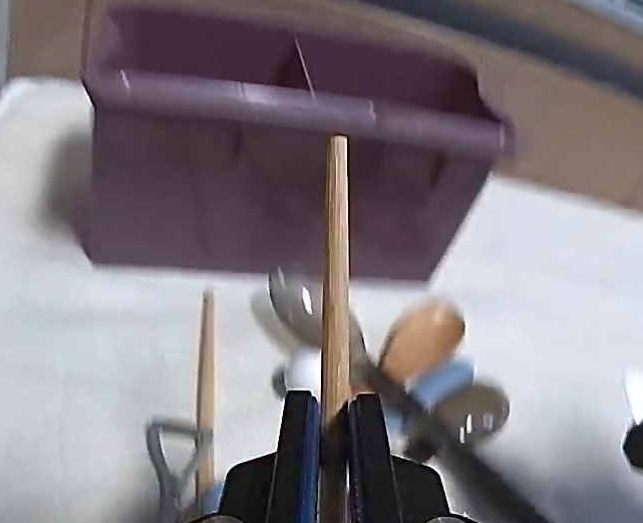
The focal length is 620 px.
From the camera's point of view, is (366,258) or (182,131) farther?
(366,258)

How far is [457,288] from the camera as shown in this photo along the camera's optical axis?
0.348 m

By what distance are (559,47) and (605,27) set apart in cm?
3.7

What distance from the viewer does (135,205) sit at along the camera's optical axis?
262 mm

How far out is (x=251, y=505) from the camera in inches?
3.47

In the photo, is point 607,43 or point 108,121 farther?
point 607,43

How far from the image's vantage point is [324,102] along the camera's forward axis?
240mm

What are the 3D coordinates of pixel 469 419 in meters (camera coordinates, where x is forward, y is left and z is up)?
(0.278, -0.069, -0.074)

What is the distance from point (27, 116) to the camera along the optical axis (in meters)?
0.355

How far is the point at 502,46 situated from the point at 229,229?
243 millimetres

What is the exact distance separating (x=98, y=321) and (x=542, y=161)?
343 mm

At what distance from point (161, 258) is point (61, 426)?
9.9 centimetres

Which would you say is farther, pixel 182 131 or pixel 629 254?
pixel 629 254

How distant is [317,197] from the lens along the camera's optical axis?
0.904 feet

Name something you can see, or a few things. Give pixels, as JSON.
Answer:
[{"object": "wooden chopstick", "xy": [334, 270]}]

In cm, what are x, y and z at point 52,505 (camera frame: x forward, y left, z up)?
(19.4, 9.6, -8.8)

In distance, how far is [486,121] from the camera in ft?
0.931

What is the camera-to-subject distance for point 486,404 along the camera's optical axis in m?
0.288
